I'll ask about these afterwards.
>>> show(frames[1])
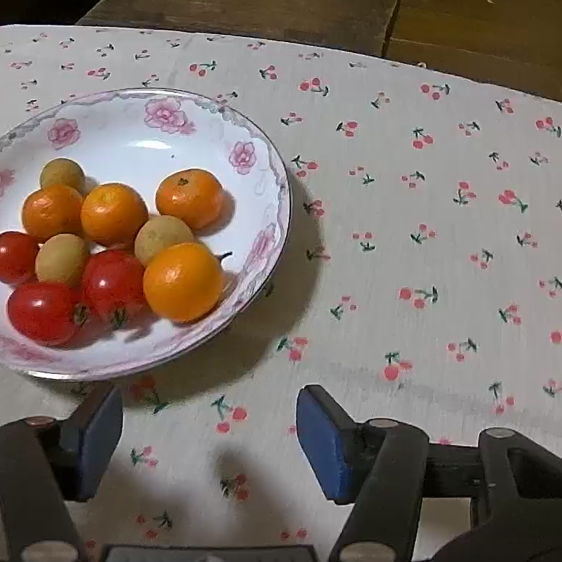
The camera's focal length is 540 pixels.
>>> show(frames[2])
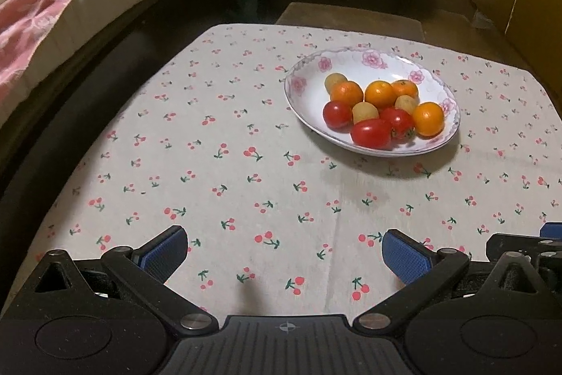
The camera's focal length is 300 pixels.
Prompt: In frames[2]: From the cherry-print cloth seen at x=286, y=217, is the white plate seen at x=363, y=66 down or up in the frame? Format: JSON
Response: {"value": "up"}

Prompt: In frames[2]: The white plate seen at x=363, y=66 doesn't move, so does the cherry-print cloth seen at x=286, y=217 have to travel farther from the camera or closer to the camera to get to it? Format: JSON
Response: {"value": "farther"}

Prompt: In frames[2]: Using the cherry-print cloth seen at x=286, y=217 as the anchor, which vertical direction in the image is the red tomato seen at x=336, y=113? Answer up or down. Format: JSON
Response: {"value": "up"}

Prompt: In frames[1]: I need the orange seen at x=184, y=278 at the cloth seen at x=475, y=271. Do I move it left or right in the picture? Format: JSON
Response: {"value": "right"}

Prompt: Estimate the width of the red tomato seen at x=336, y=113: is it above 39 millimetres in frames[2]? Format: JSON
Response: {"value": false}

